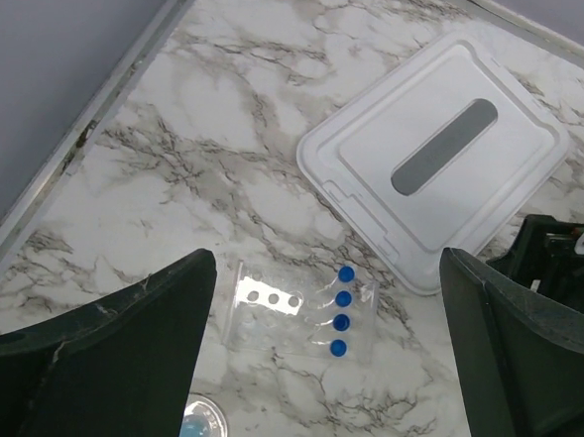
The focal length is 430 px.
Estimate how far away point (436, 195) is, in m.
0.46
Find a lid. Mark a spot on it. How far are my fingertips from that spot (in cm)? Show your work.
Where the fingertips would meet: at (330, 258), depth ≈ 14.9 cm
Lid: at (429, 159), depth ≈ 47.5 cm
Ahead = object depth − fingertip depth = 47.5 − 14.9 = 32.6 cm
Right of the fingertips ≈ 9.4 cm
Down from the fingertips ≈ -6.9 cm
Distance = √(ahead² + right² + down²) = √(32.6² + 9.4² + (-6.9)²) = 34.6 cm
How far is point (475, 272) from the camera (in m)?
0.12
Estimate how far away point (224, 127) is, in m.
0.46
